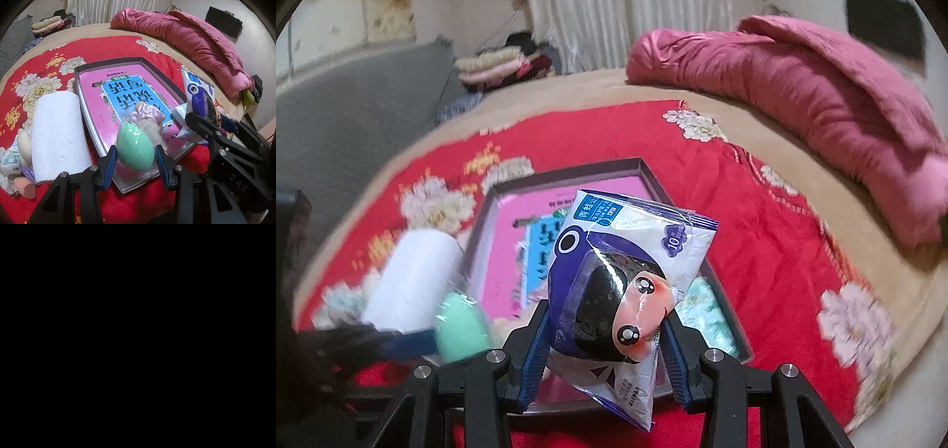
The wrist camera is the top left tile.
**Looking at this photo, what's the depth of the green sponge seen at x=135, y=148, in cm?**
9.6 cm or so.

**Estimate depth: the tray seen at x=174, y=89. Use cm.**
About 26.2 cm from the camera.

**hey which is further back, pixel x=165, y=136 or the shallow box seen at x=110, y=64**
The shallow box seen at x=110, y=64 is further away.

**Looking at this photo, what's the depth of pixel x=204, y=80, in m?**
It's 0.132 m away.

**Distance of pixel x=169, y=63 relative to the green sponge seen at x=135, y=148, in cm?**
roughly 40.8 cm

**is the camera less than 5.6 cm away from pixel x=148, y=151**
nope

